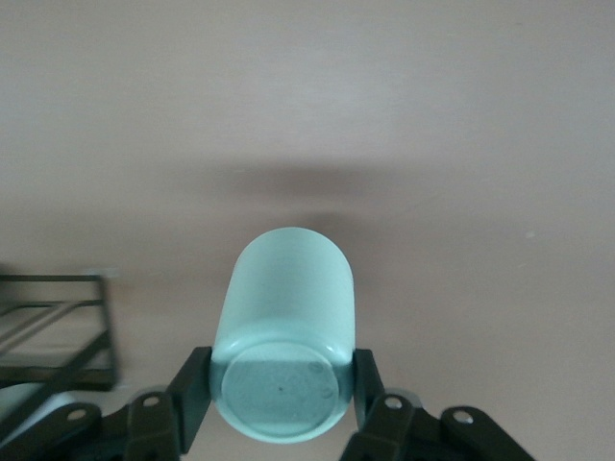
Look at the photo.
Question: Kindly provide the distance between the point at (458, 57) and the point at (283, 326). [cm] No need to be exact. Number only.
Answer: 30

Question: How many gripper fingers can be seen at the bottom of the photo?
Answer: Two

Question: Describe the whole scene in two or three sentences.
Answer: A mint green cup sits between the black fingers of a gripper, with its round base facing the camera. Behind it is a plain, pale greyish surface with soft shadows. Part of a black rack shows at the left edge.

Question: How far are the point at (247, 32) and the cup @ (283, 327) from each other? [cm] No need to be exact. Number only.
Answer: 28

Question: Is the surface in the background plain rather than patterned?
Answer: Yes, it's plain.

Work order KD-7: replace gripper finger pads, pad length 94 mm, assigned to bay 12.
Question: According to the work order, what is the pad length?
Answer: The pad length is 94 mm.

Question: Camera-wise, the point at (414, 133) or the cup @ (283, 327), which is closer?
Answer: cup @ (283, 327)

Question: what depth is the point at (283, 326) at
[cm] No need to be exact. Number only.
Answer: 14

